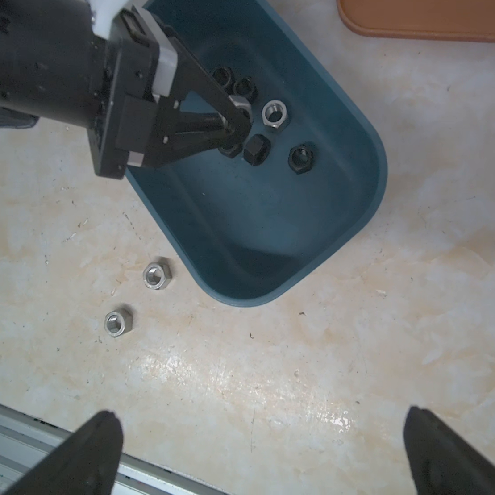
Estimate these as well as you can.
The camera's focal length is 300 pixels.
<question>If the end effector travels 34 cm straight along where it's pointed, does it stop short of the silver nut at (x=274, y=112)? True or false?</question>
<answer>false</answer>
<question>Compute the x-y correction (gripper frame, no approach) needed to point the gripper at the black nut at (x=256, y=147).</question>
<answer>0.9 cm left; 4.0 cm up</answer>
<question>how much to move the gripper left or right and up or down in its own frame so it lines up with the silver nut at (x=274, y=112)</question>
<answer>0.7 cm right; 6.6 cm up</answer>
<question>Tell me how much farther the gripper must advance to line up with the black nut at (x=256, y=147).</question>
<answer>roughly 21.4 cm</answer>
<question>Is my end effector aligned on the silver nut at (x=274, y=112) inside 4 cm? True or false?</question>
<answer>false</answer>
